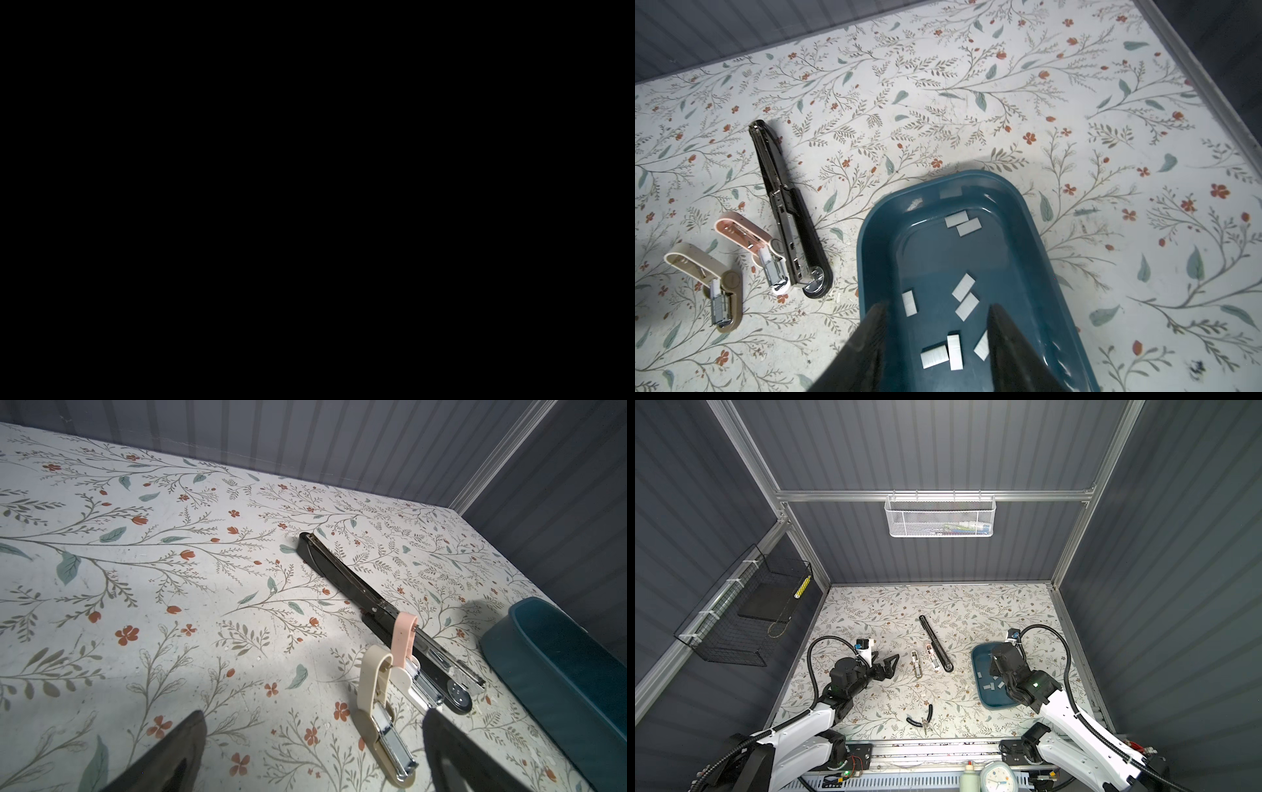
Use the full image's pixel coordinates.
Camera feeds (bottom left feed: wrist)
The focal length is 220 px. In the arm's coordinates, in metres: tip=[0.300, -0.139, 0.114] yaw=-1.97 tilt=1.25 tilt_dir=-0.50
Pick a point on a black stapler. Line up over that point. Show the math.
Black stapler: pixel (370, 600)
Going straight down, the gripper lands at: (271, 766)
Gap right in the picture ≈ 0.100 m
Gap up in the picture ≈ 0.160 m
Picture right, in the arm's axes = (cos(yaw), sin(yaw)) = (cos(-1.97), sin(-1.97)) = (-0.389, -0.921)
Picture up, in the arm's axes = (-sin(yaw), cos(yaw)) = (0.921, -0.389)
Move = gap right × picture right + gap up × picture up = 0.100 × (-0.389, -0.921) + 0.160 × (0.921, -0.389) = (0.108, -0.154) m
Target = tip + move = (0.300, -0.139) + (0.108, -0.154) = (0.408, -0.293) m
Length of the move = √(0.108² + (-0.154)²) = 0.188 m
Already lined up (within 0.02 m)? 0.188 ≥ 0.02, so no
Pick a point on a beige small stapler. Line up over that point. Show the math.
Beige small stapler: pixel (373, 682)
Going straight down, the gripper lands at: (271, 766)
Gap right in the picture ≈ 0.064 m
Gap up in the picture ≈ 0.046 m
Picture right, in the arm's axes = (cos(yaw), sin(yaw)) = (cos(-1.97), sin(-1.97)) = (-0.389, -0.921)
Picture up, in the arm's axes = (-sin(yaw), cos(yaw)) = (0.921, -0.389)
Move = gap right × picture right + gap up × picture up = 0.064 × (-0.389, -0.921) + 0.046 × (0.921, -0.389) = (0.017, -0.077) m
Target = tip + move = (0.300, -0.139) + (0.017, -0.077) = (0.317, -0.216) m
Length of the move = √(0.017² + (-0.077)²) = 0.079 m
Already lined up (within 0.02 m)? 0.079 ≥ 0.02, so no
